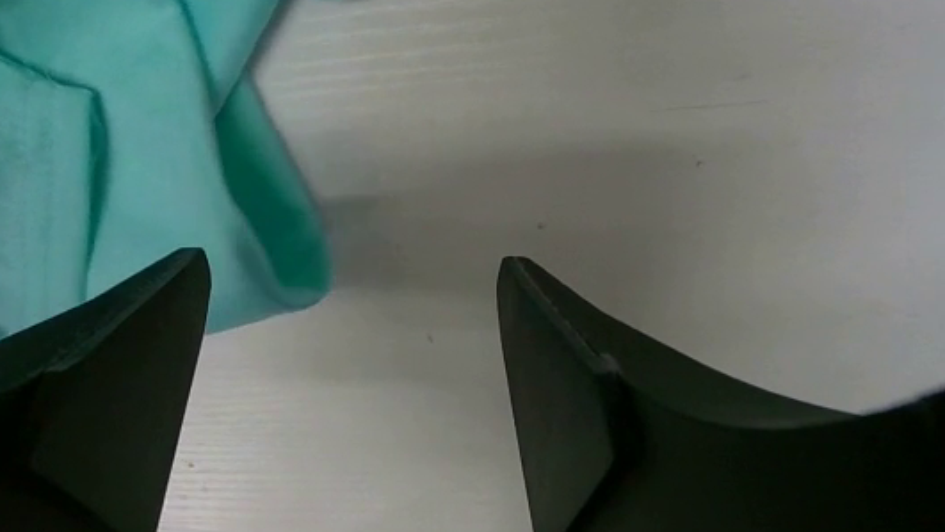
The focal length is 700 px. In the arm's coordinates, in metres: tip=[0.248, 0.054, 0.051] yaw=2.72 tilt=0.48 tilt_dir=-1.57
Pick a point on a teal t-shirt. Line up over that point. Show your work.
Teal t-shirt: at (24, 80)
Where the gripper would land: (390, 190)
Gap right in the picture ≈ -0.096 m
Gap up in the picture ≈ 0.027 m
Picture right, in the arm's axes = (cos(yaw), sin(yaw)) = (cos(2.72), sin(2.72)) = (-0.912, 0.409)
Picture up, in the arm's axes = (-sin(yaw), cos(yaw)) = (-0.409, -0.912)
Move = gap right × picture right + gap up × picture up = -0.096 × (-0.912, 0.409) + 0.027 × (-0.409, -0.912) = (0.077, -0.064) m
Goal = tip + move = (0.248, 0.054) + (0.077, -0.064) = (0.325, -0.010) m
Length of the move = √(0.077² + (-0.064)²) = 0.100 m
Lined up already (within 0.02 m)? 0.100 ≥ 0.02, so no
